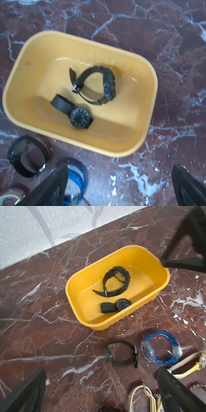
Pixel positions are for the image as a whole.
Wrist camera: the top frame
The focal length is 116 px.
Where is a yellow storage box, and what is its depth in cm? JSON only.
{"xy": [29, 80], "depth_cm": 22.8}
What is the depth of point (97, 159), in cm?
24.1
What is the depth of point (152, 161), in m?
0.24
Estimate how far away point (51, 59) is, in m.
0.26
